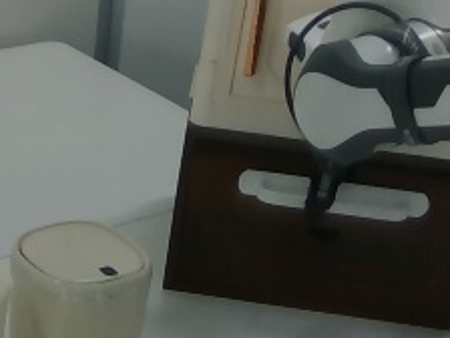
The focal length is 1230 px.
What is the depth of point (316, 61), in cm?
100.9
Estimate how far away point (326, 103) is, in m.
1.00
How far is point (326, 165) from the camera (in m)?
1.22
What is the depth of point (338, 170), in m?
1.22
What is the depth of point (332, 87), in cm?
98.9
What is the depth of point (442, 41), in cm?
100.7
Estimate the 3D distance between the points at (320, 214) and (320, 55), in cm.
32.2
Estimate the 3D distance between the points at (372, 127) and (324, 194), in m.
0.25
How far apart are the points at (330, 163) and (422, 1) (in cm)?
23.2
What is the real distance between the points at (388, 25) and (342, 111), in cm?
12.5
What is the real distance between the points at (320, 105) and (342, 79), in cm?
3.0
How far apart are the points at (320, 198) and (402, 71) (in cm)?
30.9
